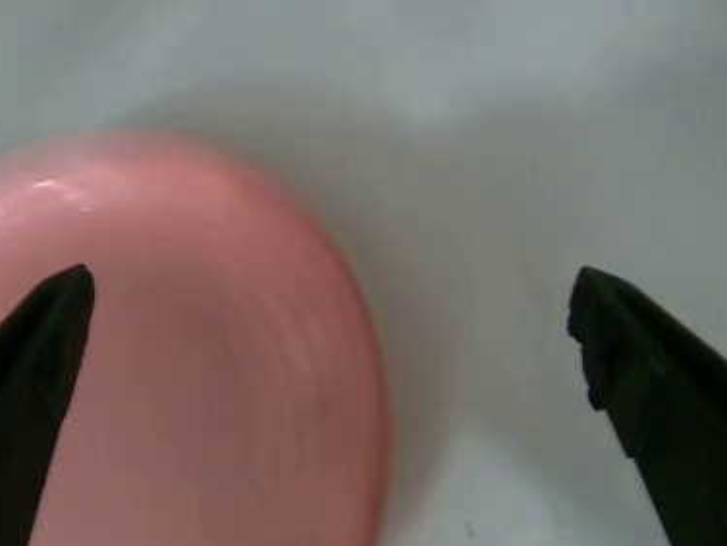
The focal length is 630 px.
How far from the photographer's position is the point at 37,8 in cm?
21.6

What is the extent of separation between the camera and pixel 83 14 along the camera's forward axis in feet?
0.700

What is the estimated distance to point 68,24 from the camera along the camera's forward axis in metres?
0.213

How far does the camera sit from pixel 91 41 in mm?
210
